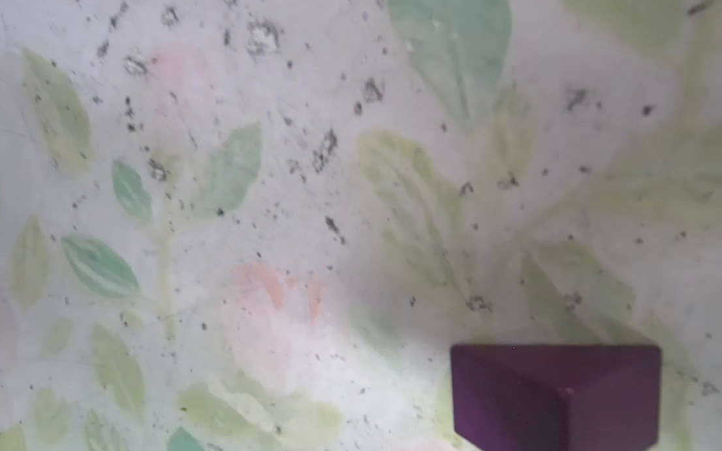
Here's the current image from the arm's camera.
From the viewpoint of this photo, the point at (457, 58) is 5 inches away.
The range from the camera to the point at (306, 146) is 6 inches.
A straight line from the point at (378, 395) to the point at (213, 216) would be 3 inches long.
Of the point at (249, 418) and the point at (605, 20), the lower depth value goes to the point at (605, 20).
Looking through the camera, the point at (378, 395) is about 6 inches away.
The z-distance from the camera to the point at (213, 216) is 6 inches.
